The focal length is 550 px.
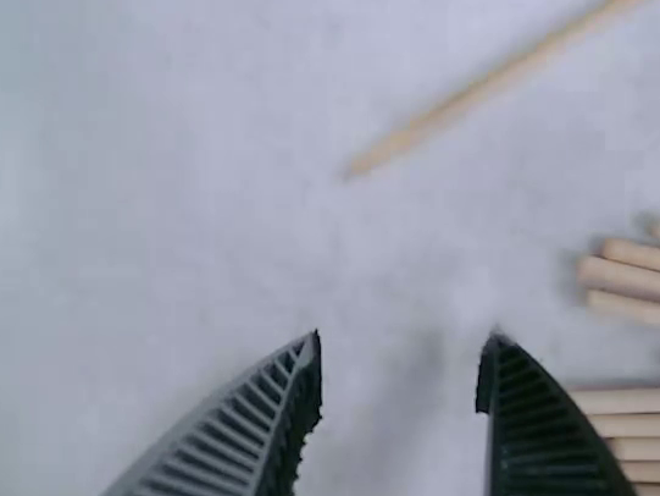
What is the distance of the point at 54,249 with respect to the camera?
150 mm

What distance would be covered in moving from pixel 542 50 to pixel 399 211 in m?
0.055

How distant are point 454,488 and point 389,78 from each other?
105 millimetres

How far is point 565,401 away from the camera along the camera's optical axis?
9.7 centimetres

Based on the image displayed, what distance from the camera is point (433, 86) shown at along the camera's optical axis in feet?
0.465

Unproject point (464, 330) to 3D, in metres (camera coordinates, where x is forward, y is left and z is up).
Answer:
(0.138, -0.034, -0.021)

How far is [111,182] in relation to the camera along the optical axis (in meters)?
0.149

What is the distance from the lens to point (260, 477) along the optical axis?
0.088m

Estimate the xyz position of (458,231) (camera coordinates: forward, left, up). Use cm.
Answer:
(14.0, -3.3, 0.4)

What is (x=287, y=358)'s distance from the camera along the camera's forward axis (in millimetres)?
119

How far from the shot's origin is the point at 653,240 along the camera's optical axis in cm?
13.6

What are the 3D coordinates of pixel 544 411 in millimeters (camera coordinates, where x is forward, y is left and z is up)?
(95, -37, -28)

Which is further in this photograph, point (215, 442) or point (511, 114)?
point (511, 114)

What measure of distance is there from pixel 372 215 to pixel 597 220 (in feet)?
0.185

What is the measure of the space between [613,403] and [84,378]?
13.3cm

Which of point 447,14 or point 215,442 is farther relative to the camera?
point 447,14

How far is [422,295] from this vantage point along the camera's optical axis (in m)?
0.140

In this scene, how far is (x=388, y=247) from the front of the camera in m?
0.141

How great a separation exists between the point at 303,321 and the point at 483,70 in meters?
0.080

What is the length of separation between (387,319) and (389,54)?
69mm
